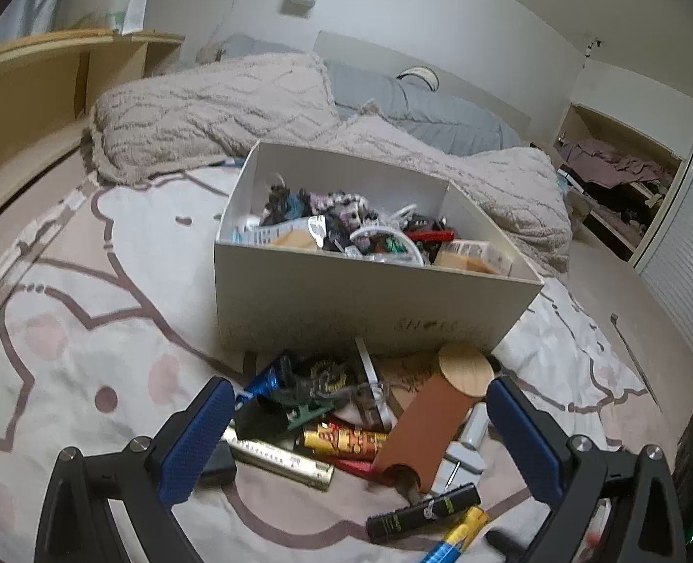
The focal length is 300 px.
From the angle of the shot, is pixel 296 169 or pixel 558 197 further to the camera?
pixel 558 197

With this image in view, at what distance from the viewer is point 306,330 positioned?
0.805 ft

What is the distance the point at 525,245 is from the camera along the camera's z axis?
598 millimetres

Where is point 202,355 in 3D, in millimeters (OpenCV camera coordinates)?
(-123, 61, 230)

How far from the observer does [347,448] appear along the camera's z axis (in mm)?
187

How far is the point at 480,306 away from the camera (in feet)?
0.860

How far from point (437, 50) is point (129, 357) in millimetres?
1465

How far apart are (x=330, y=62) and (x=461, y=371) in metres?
1.004

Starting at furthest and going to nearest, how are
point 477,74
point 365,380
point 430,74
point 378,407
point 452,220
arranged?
point 477,74
point 430,74
point 452,220
point 365,380
point 378,407

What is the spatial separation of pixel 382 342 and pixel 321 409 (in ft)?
0.296

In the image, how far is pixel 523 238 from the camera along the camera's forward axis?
1.960 feet

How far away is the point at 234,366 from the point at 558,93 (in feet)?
6.277

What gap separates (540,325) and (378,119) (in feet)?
2.436

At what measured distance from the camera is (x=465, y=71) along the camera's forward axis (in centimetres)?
107.2

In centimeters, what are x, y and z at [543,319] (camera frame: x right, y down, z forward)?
(31.5, 5.8, 40.8)

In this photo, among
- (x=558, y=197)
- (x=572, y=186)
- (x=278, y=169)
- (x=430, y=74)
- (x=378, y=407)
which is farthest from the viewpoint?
(x=430, y=74)

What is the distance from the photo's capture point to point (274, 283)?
0.209 meters

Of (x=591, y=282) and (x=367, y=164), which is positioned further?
(x=591, y=282)

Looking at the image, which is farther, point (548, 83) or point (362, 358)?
point (548, 83)

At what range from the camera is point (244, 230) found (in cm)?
35.0

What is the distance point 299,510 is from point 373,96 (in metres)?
1.029

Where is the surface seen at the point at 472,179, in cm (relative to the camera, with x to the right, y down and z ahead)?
(29.5, -24.5, 64.5)

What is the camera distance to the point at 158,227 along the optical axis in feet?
1.105
